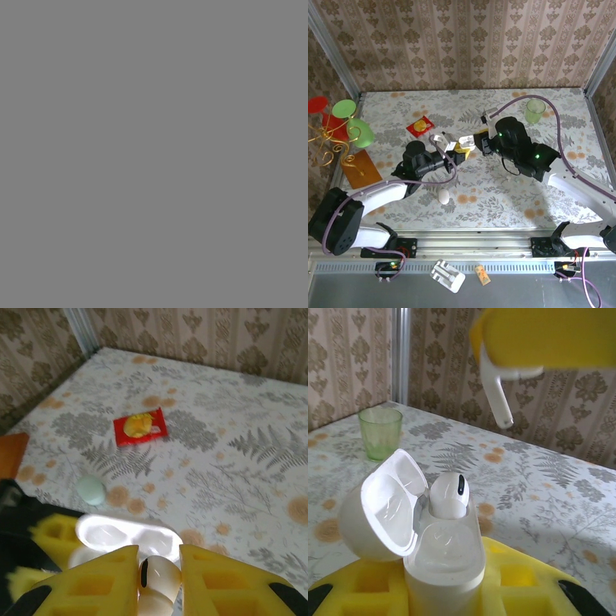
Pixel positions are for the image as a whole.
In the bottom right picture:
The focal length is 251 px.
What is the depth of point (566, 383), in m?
0.600
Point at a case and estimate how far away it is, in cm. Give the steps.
Position in the image: (444, 558)
Endpoints: (366, 478), (477, 592)
Apparent size = √((477 - 366)² + (592 - 478)²) = 159 px
Actual size ≈ 3.8 cm
Distance = focal length · actual size / apparent size = 251 · 3.8 / 159 = 6.0 cm
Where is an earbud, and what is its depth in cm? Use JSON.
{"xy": [496, 394], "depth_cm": 9.0}
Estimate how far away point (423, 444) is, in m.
0.593
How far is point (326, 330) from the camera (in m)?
0.557
